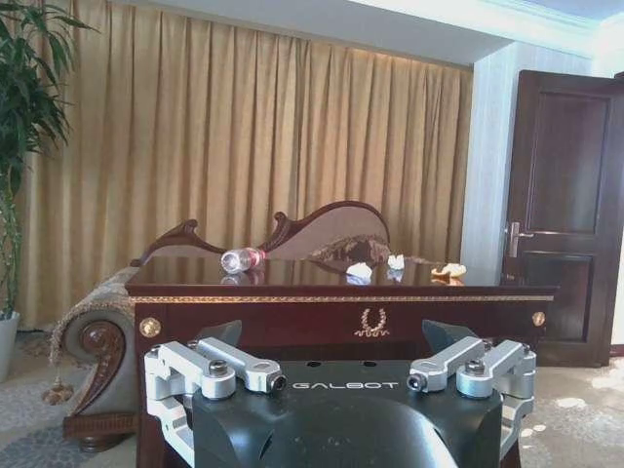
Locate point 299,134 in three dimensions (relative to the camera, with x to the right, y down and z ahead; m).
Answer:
(-0.112, -0.848, 3.099)

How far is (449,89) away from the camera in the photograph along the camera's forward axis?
3479mm

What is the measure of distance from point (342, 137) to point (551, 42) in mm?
1636

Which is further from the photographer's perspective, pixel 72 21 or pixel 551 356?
pixel 551 356

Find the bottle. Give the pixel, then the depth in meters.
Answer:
(242, 259), 1.010 meters

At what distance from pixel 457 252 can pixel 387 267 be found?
8.446ft

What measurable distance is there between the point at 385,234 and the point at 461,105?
5.439 ft

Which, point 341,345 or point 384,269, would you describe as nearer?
point 341,345

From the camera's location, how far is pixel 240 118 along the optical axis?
293.4 centimetres

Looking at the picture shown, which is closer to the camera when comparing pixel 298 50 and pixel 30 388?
pixel 30 388

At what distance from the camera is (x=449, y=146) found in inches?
137.87

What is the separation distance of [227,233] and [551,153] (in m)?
2.376

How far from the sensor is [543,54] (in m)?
2.705

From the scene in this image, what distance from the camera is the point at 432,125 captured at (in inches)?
135.81

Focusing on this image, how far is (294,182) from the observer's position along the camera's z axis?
311.7cm

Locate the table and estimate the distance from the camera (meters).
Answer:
[341,297], 0.962 meters

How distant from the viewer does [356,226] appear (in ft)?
8.626

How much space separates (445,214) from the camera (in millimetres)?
3530

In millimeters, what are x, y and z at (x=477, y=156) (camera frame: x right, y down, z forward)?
(1275, -644, 2979)
